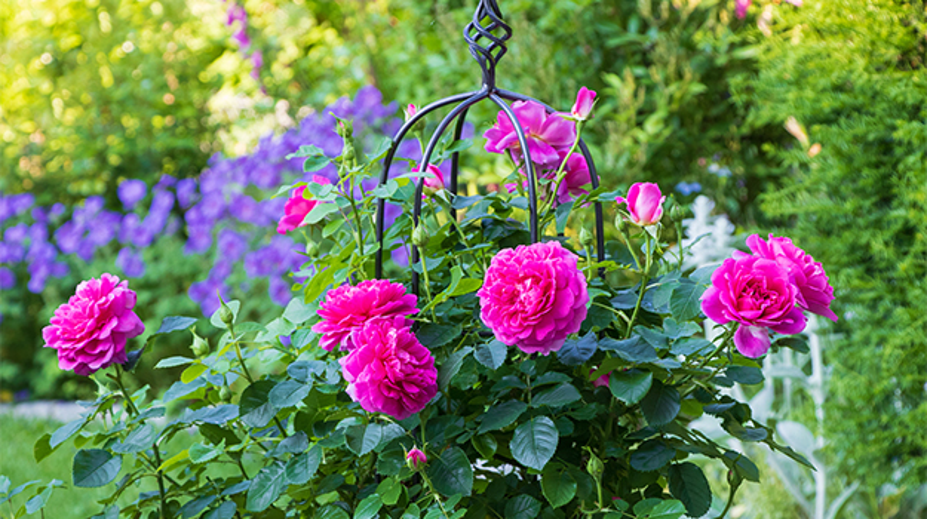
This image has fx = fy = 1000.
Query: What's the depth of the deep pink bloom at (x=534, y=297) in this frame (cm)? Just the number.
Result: 82.1
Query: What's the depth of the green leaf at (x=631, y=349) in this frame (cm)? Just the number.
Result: 87.5
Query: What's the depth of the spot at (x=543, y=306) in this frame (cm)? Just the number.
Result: 82.6
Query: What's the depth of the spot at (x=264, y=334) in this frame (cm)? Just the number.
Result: 104.2
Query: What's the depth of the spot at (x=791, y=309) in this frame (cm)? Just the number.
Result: 83.8
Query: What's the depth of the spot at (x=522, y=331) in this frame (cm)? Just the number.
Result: 83.3
